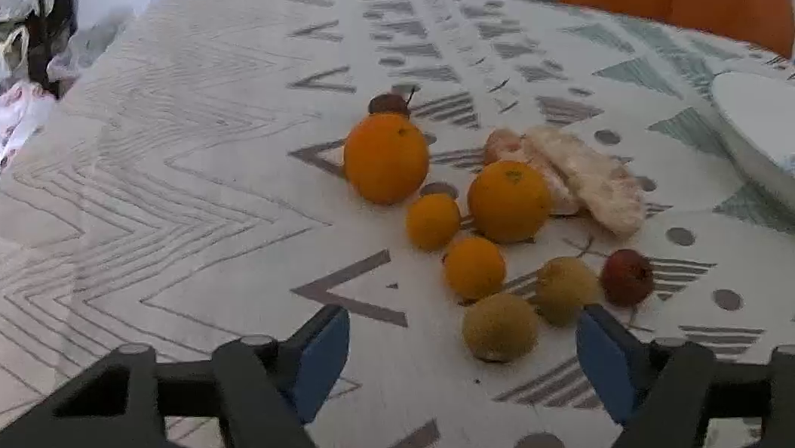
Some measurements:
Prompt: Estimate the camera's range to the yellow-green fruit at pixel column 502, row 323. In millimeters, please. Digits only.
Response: 200

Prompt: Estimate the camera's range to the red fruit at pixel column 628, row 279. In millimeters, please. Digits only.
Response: 233

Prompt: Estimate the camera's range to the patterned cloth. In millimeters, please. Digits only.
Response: 231

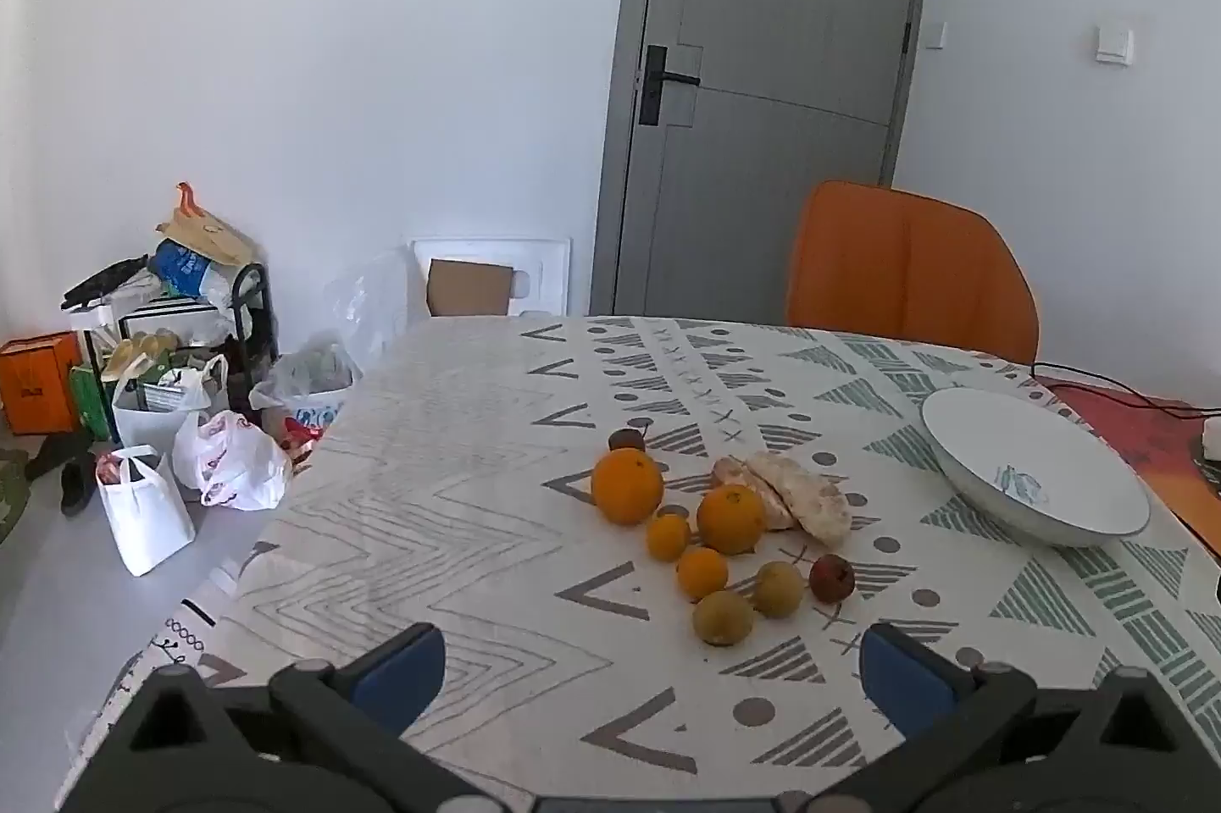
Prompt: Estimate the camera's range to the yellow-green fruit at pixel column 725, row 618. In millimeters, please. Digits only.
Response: 284

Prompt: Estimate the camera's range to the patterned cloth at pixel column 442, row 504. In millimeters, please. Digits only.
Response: 348

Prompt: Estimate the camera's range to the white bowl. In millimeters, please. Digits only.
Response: 467

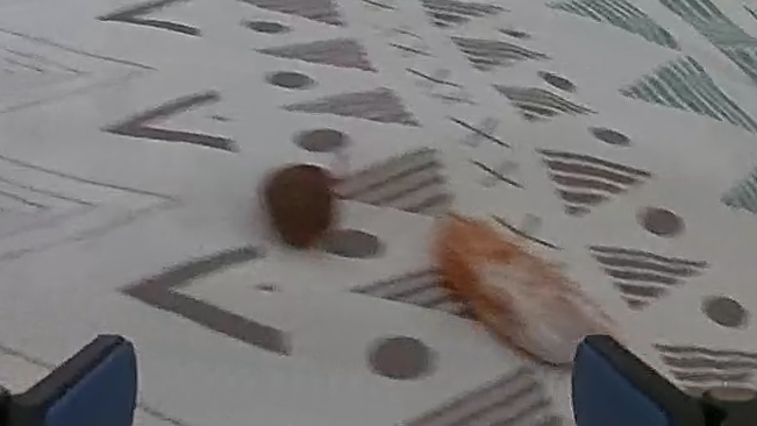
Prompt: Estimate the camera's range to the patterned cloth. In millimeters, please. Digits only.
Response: 274

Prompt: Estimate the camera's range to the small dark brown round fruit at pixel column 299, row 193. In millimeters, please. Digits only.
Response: 262

